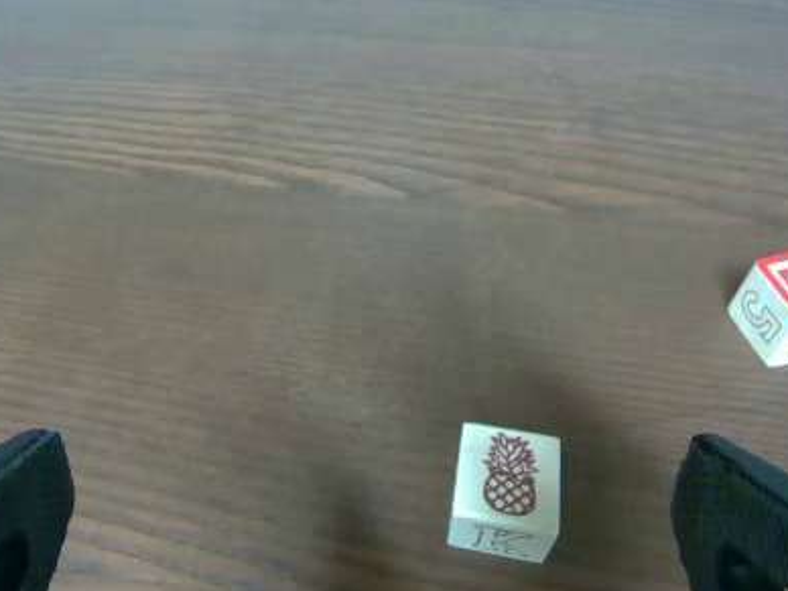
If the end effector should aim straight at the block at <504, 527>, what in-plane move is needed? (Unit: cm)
4.0 cm right and 8.5 cm down
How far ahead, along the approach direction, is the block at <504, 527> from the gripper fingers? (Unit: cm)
6.1 cm
